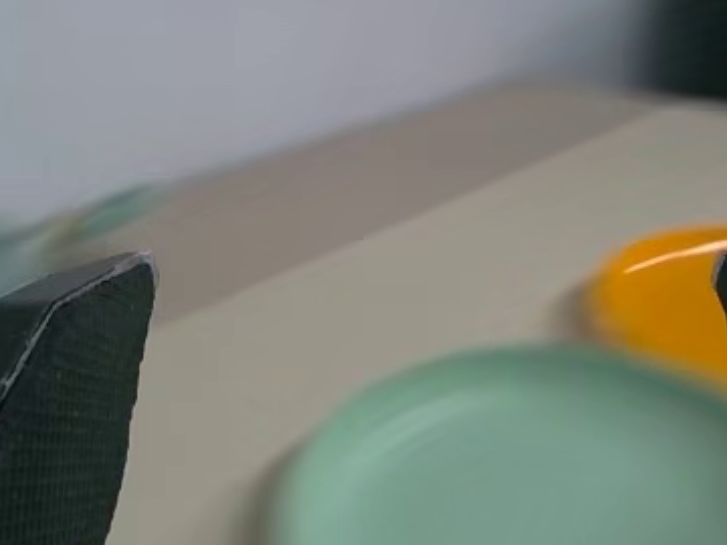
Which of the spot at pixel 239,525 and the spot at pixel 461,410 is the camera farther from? I'd go with the spot at pixel 461,410.
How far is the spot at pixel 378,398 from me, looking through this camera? Close to 32.6cm.
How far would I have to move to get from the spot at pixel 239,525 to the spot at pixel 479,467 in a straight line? Roughly 9.2cm in a straight line.
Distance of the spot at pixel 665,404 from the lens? 32.4cm from the camera.
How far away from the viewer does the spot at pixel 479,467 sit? It's 30.9cm away.
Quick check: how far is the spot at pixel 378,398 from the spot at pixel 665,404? Around 11.5cm.
